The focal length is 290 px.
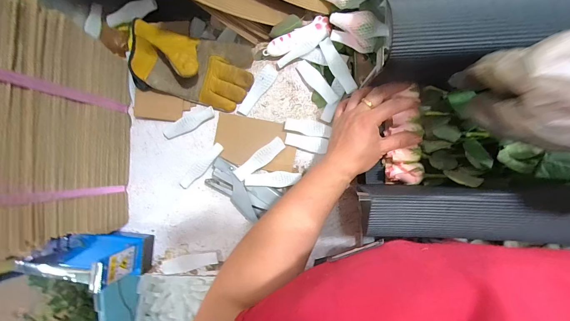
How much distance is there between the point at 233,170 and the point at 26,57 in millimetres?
276

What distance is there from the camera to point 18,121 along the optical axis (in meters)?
0.311

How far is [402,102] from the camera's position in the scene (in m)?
0.365

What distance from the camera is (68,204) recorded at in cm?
37.5

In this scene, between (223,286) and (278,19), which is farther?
(278,19)

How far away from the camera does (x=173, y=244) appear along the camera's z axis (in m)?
0.494

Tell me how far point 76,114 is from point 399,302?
0.434m

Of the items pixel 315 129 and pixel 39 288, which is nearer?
pixel 315 129

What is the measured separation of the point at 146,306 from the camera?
3.785 ft

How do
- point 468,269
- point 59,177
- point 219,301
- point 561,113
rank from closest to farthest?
point 468,269 < point 561,113 < point 219,301 < point 59,177

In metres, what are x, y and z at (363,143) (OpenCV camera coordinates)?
(0.098, -0.022, 0.360)

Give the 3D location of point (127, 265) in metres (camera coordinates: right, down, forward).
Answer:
(-0.240, 0.160, 0.441)

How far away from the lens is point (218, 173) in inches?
18.67

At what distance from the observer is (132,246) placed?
1.501 ft

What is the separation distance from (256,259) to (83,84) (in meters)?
0.336

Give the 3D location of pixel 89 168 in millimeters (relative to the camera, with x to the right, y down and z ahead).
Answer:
(-276, 11, 408)

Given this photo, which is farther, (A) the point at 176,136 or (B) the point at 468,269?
(A) the point at 176,136

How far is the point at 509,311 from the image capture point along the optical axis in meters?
0.134

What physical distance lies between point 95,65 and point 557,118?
0.520m

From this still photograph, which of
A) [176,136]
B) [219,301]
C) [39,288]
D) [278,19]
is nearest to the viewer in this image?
[219,301]

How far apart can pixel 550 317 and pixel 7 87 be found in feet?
1.547

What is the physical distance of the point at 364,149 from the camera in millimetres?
362

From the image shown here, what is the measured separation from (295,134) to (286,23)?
175 mm
